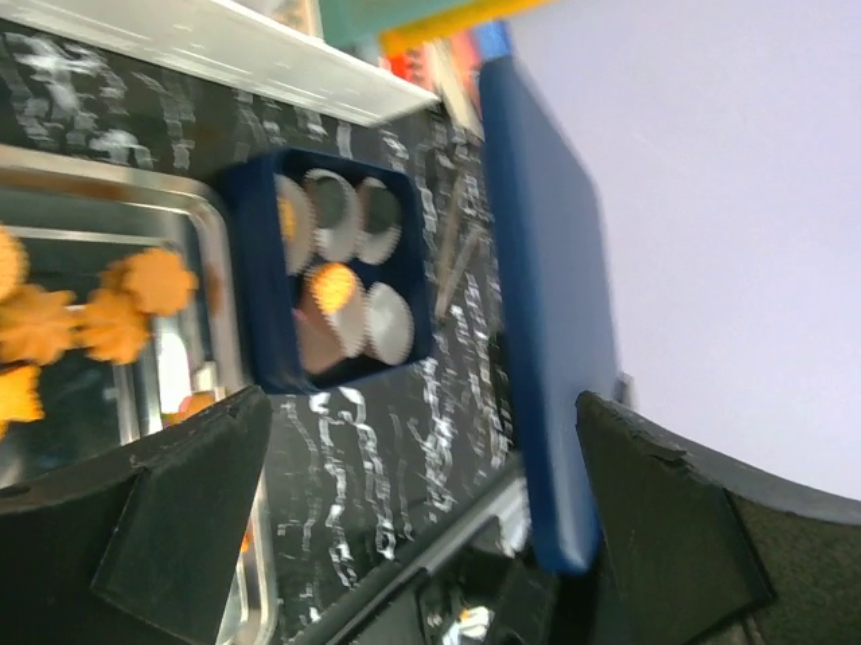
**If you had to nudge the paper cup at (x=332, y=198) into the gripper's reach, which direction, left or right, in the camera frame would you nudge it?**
Right

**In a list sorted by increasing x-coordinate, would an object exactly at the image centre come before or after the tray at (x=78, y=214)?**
After

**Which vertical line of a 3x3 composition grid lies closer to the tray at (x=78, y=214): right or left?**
Left

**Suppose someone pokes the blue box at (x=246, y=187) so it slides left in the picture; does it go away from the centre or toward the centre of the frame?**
Away from the centre

